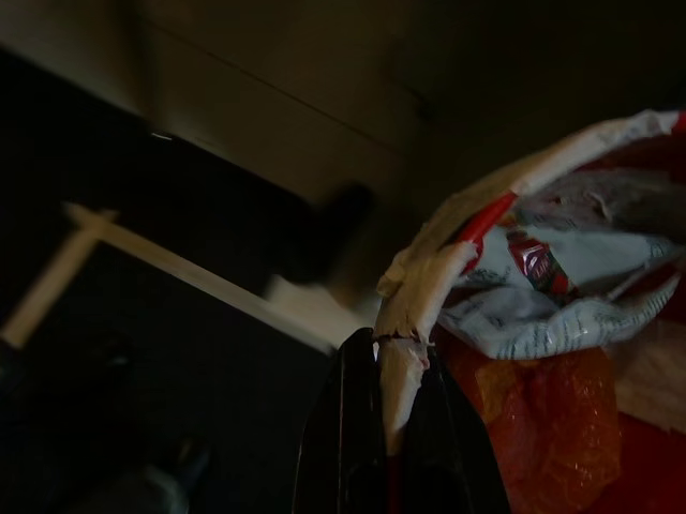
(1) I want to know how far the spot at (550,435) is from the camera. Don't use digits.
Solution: Fourteen centimetres
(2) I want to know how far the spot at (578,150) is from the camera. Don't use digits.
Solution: Eight centimetres
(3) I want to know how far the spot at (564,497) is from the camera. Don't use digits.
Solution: Fourteen centimetres
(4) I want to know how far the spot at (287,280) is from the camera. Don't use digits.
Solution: Seventy-nine centimetres
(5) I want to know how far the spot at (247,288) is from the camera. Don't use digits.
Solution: Seventy-seven centimetres
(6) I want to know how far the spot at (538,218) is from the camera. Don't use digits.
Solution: Thirteen centimetres
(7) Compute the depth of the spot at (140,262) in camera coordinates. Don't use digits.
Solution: Seventy-four centimetres
